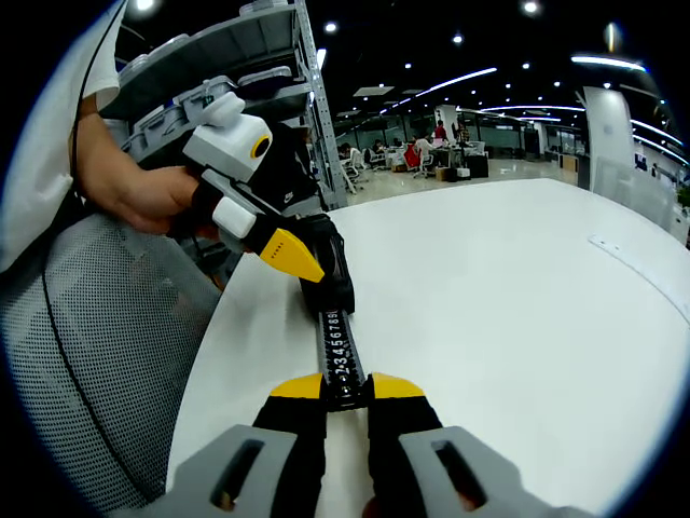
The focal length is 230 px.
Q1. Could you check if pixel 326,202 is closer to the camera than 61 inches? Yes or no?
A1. Yes.

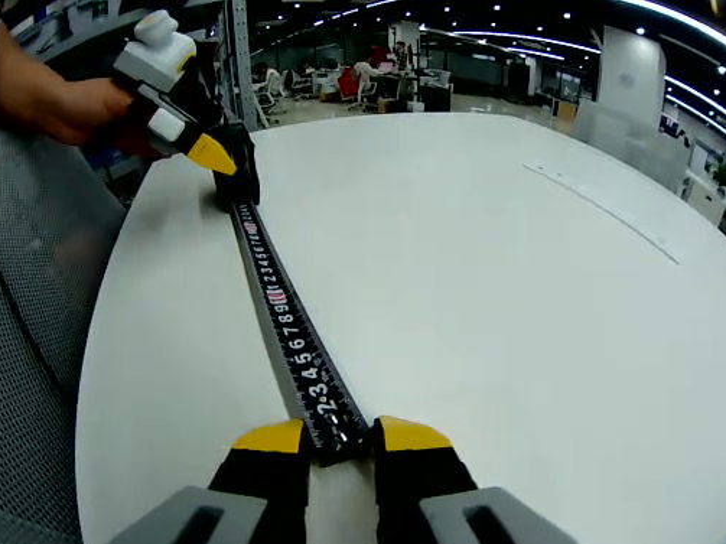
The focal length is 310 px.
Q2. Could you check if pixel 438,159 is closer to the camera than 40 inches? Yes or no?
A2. Yes.

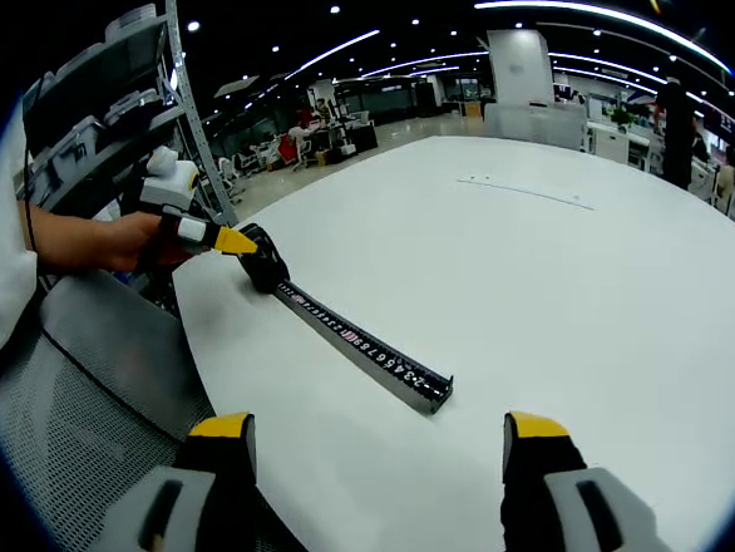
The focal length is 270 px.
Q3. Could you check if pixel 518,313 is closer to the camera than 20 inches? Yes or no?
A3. Yes.

